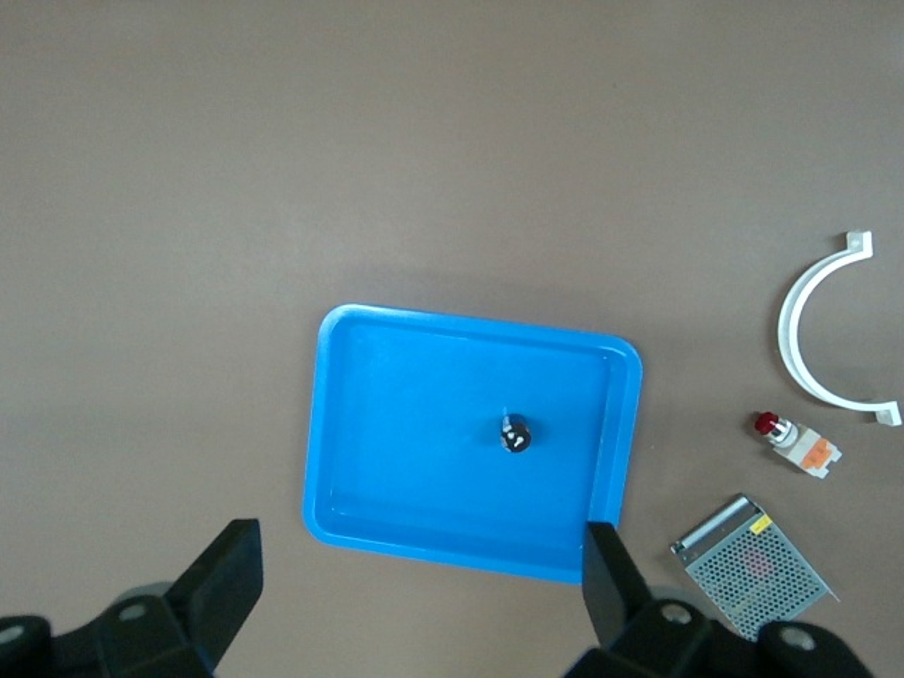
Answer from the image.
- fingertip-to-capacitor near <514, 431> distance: 0.388 metres
